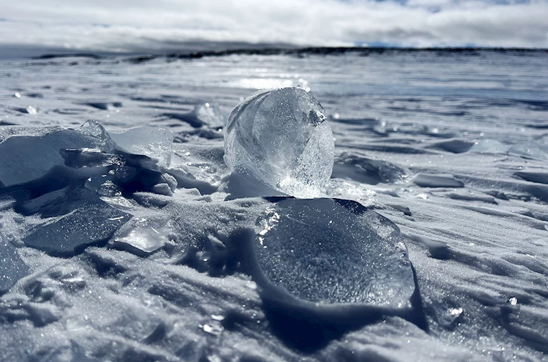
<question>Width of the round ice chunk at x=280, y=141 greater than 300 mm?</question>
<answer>nope</answer>
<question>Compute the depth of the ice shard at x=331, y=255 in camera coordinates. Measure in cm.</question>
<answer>Estimated at 55 cm.</answer>
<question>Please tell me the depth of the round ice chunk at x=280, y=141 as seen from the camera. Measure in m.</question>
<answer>That's 0.70 m.</answer>
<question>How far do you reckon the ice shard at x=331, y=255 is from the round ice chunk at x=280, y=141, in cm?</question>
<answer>They're about 21 cm apart.</answer>
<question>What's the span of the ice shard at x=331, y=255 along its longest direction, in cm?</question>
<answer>Best guess, 18 cm.</answer>
